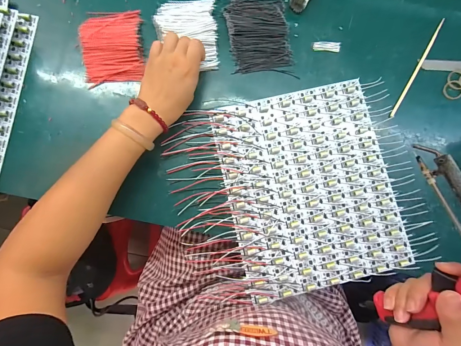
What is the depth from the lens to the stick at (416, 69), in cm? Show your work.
Opposite edges: (444, 18), (390, 118)
True size parallel to the image plane ≈ 18.2 cm
Size in pixels = √((444 − 390)² + (118 − 18)²) = 114 px
Focal length ≈ 260 px
Depth = focal length × true size / size in pixels = 260 × 18.2 / 114 = 41.5 cm
